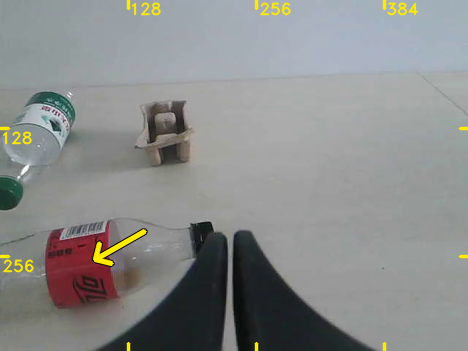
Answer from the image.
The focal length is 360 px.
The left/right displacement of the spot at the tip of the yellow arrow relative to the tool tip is 10 cm left.
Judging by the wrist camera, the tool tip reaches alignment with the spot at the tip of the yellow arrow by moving down.
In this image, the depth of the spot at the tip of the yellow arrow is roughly 27 cm.
